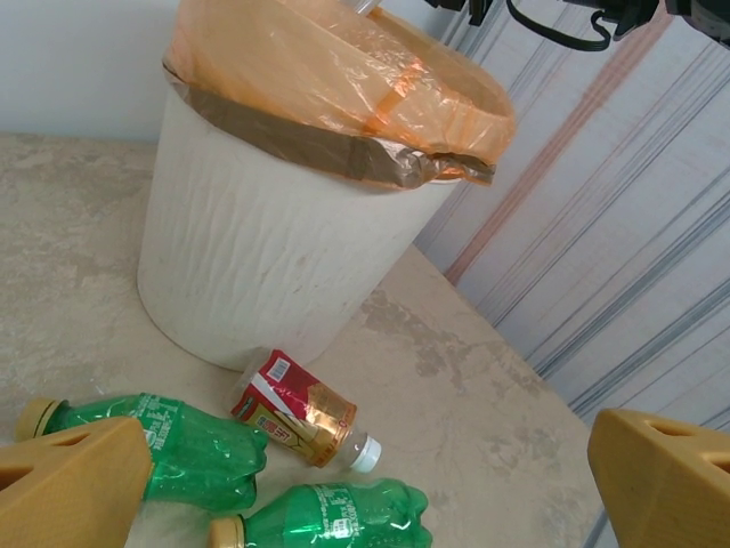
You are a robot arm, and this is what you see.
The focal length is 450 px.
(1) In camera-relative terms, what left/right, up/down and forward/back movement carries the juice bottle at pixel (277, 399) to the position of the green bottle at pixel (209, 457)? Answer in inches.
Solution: 1.5 in to the left, then 1.1 in down, then 1.8 in back
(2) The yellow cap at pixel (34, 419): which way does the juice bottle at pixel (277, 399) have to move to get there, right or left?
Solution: left
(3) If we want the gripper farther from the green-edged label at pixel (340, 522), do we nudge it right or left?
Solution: right
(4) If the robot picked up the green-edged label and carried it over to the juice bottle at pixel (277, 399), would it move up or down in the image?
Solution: up
